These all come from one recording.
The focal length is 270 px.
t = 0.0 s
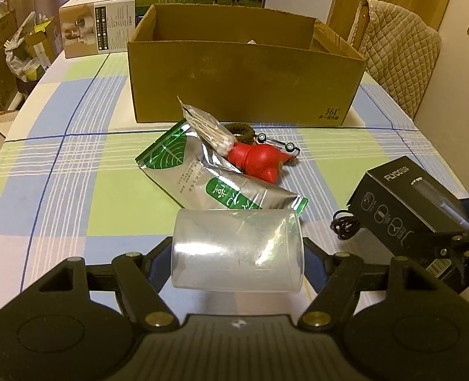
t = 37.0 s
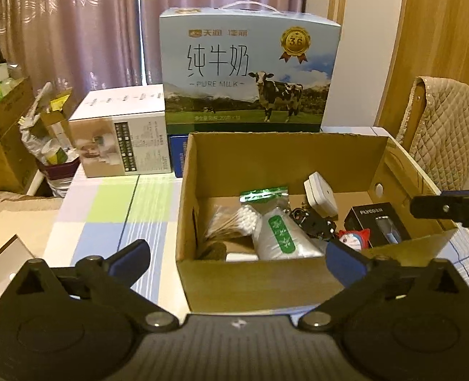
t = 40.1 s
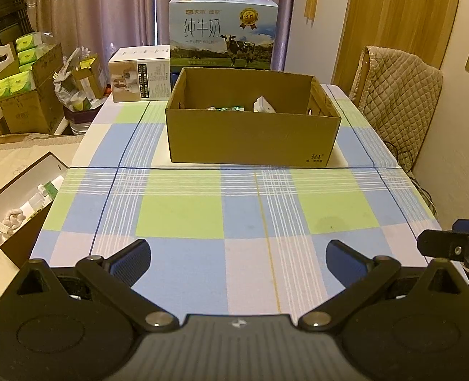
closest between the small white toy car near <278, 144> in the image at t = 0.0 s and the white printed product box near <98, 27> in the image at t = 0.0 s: the small white toy car
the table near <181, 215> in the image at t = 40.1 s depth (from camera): 0.449 m
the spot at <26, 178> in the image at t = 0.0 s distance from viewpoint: 0.277 m
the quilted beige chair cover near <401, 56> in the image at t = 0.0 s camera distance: 0.715 m
